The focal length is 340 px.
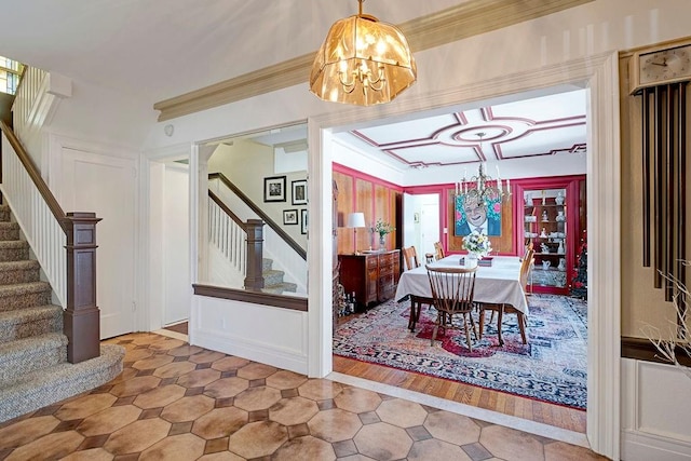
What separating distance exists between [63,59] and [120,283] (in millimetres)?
2430

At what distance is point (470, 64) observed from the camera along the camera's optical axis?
91.0 inches

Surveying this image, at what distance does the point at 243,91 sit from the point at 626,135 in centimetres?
309

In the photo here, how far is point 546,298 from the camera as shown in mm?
6340

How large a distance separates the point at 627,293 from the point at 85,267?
3.95 m

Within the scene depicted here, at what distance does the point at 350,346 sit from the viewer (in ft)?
12.3

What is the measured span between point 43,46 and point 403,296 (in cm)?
413

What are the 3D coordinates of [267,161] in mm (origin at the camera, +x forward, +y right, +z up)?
(3607, -829, 732)

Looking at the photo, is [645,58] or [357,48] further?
[645,58]

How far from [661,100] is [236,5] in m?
2.63

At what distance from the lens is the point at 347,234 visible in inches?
221

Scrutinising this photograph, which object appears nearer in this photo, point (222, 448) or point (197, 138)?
point (222, 448)

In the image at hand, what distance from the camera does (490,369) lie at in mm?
3092

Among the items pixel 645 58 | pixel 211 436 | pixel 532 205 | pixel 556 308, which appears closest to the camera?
pixel 645 58

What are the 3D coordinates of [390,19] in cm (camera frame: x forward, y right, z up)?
(248, 33, 153)

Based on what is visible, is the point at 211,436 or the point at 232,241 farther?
the point at 232,241

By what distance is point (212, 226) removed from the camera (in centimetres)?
390

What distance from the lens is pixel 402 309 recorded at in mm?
5410

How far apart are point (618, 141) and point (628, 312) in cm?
96

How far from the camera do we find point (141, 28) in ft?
8.39

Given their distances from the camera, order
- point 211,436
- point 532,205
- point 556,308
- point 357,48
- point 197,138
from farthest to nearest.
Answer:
point 532,205, point 556,308, point 197,138, point 211,436, point 357,48

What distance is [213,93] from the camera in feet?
11.7

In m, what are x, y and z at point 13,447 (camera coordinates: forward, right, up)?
(2.03, -1.98, -1.29)
